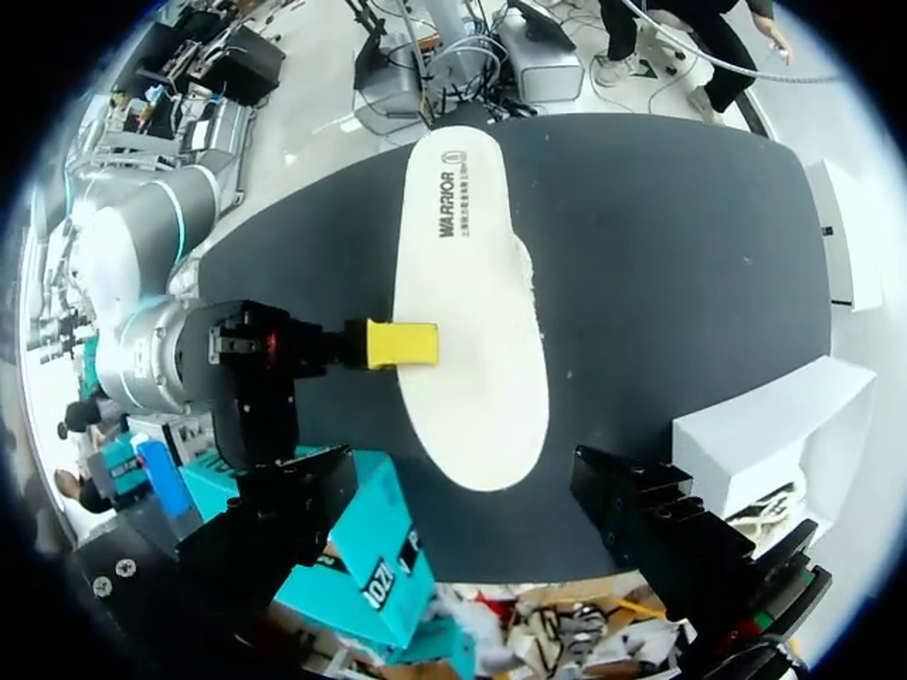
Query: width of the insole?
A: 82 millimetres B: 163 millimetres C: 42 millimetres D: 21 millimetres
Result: A
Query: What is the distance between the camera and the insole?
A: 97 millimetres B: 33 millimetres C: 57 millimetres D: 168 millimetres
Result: D
